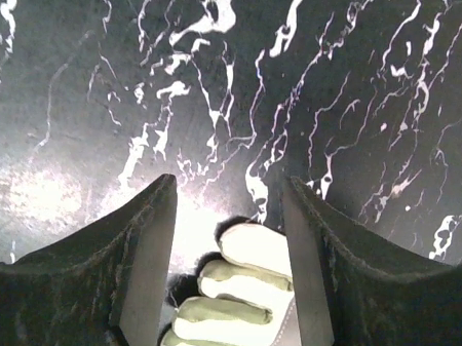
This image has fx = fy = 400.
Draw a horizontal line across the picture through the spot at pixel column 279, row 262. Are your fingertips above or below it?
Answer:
Above.
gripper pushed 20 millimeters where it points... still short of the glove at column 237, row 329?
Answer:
No.
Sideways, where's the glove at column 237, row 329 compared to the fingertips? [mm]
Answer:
Right by 6 millimeters.
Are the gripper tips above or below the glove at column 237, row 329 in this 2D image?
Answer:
Above.
